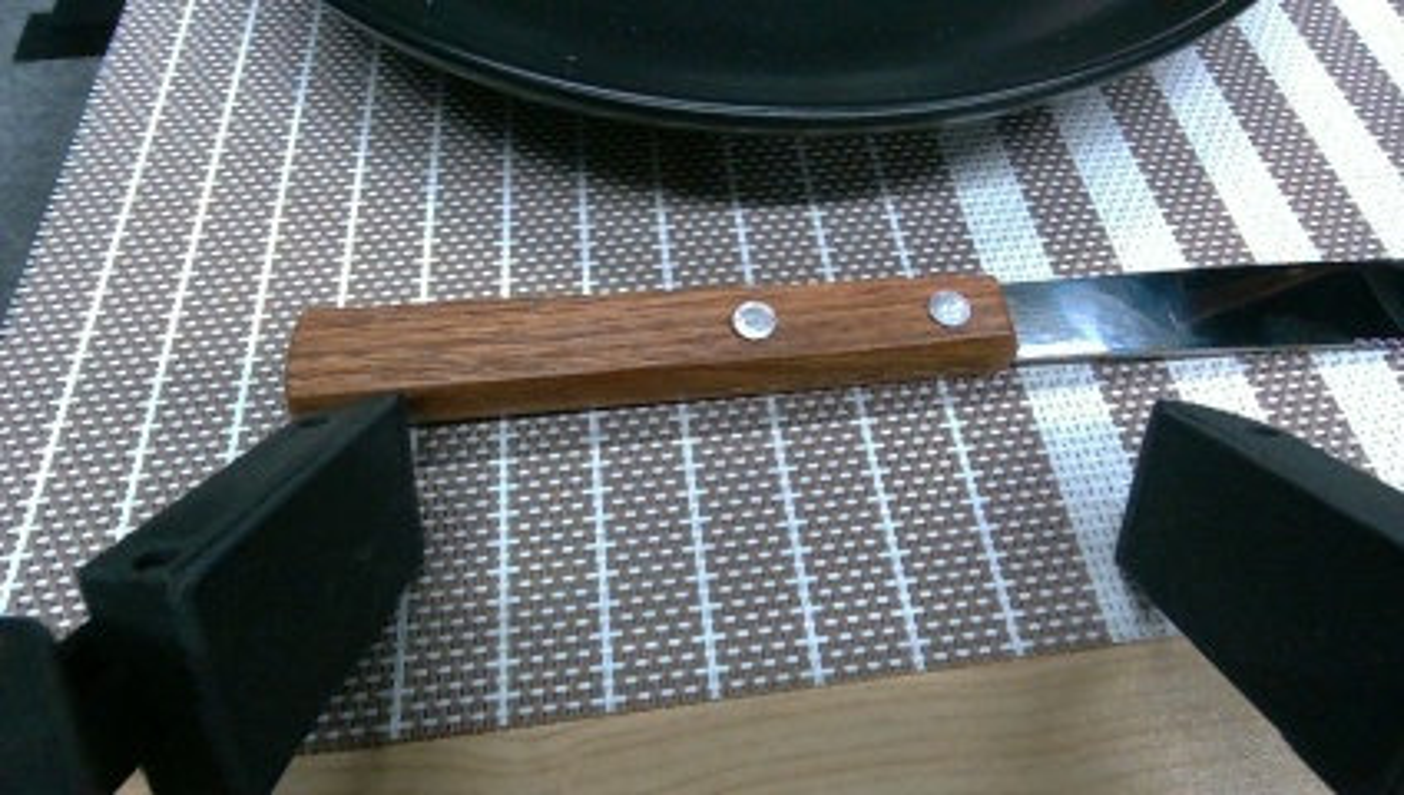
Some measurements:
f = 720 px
How wide must the gripper open to fit around the brown wooden handle (inches)?
0.6 inches.

What would a ruler say the brown wooden handle is, lengthwise (inches)?
3.8 inches.

the depth at the steel blade (inches)?
4.2 inches.

